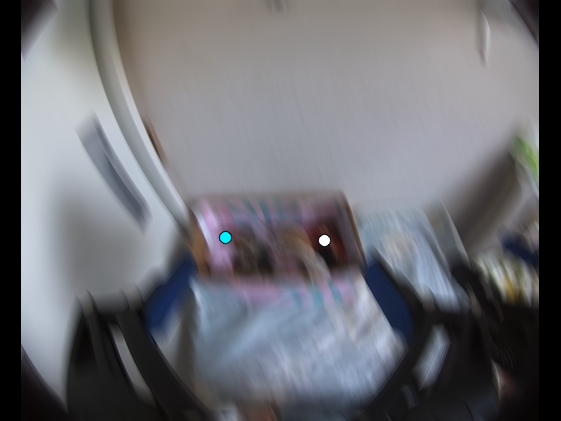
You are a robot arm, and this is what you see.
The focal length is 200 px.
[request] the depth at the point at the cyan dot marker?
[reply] roughly 20.5 in
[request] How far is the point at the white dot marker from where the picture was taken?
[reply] roughly 18.4 in
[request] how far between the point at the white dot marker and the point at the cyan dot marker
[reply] roughly 10.3 in
